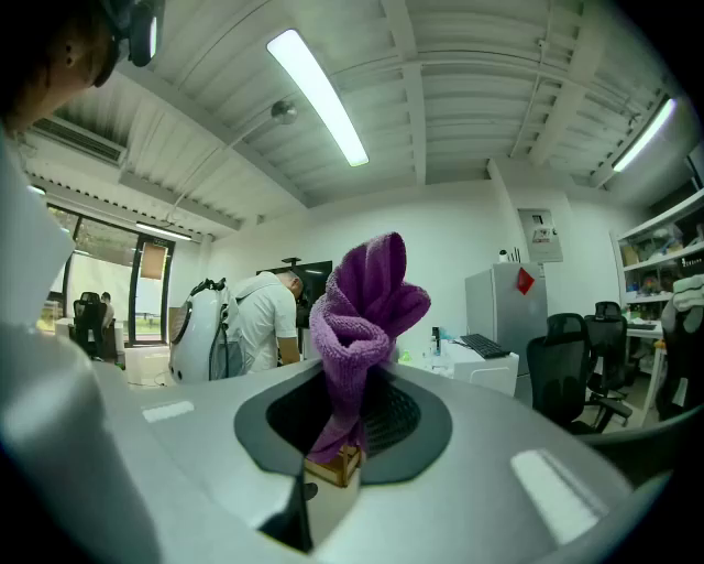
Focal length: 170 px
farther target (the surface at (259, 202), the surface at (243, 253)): surface at (243, 253)
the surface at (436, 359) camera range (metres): 1.10
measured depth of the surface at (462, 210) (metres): 1.54
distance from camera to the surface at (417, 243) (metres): 1.68
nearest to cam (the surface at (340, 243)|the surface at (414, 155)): surface at (414, 155)
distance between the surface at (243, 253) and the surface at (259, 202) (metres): 1.02
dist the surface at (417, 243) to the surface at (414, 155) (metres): 0.94
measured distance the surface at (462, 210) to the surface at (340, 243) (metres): 1.46
